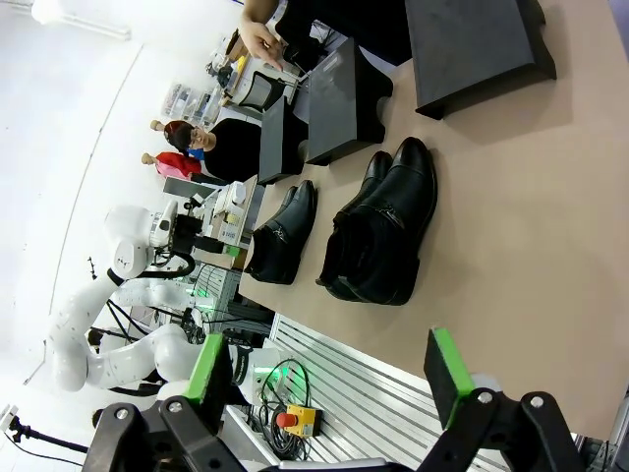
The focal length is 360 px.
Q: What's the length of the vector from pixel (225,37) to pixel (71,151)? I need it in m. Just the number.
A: 3.01
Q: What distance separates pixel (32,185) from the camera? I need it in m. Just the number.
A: 3.85
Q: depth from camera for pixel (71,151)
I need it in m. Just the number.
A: 4.20
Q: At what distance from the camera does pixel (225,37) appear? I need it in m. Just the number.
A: 5.00
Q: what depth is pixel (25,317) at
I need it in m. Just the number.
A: 3.62
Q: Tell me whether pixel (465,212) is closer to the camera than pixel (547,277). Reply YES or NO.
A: NO
